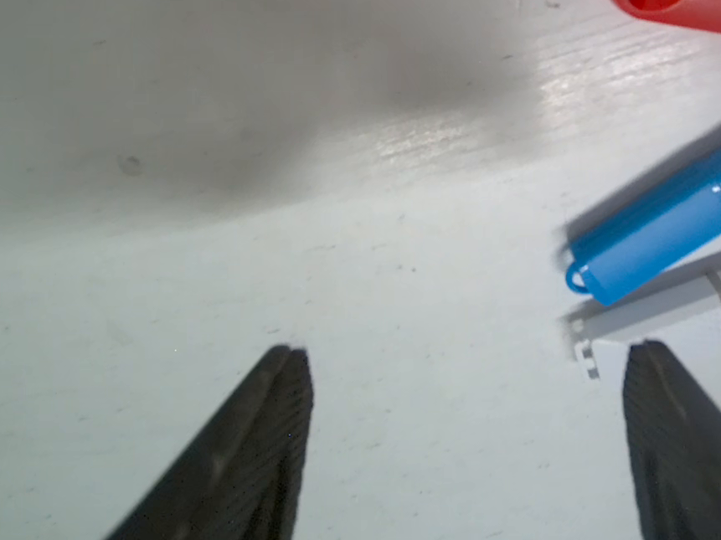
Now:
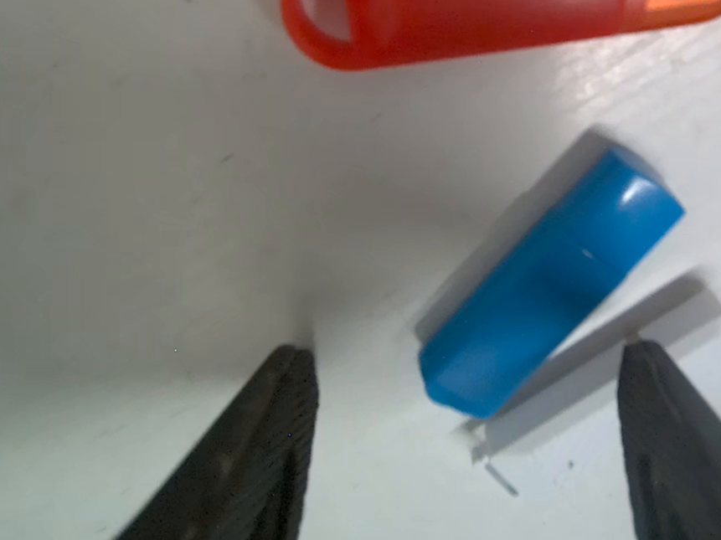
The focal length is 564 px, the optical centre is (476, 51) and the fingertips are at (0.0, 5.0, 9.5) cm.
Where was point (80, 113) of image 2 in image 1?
out of view
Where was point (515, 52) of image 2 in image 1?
out of view
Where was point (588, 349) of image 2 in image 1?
[691, 272]
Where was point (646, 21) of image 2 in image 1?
out of view
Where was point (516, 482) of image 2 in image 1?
[600, 367]
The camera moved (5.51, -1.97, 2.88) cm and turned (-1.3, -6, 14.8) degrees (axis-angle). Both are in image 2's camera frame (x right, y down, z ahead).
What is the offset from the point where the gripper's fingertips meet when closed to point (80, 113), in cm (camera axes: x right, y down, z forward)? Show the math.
Same point in image 1: out of view, so can't triangulate
Estimated depth ≈ 7.9 cm
Right of the camera = (x - centre x) × depth / focal length = (80 - 476) × 7.9 / 564 = -5.5 cm
Down from the camera = (y - centre y) × depth / focal length = (113 - 51) × 7.9 / 564 = 0.9 cm
From the fingertips = (right, down, depth) - fingertips = (-5.5, 0.9, 7.9) - (0.0, 5.0, 9.5) = (-5.5, -4.1, -1.6) cm
Between the fingers? no
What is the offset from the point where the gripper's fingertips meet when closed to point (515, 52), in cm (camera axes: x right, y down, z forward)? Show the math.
Same point in image 1: out of view, so can't triangulate
Estimated depth ≈ 8.5 cm
Right of the camera = (x - centre x) × depth / focal length = (515 - 476) × 8.5 / 564 = 0.6 cm
Down from the camera = (y - centre y) × depth / focal length = (52 - 51) × 8.5 / 564 = 0.0 cm
From the fingertips = (right, down, depth) - fingertips = (0.6, 0.0, 8.5) - (0.0, 5.0, 9.5) = (0.6, -5.0, -1.0) cm
Between the fingers? no
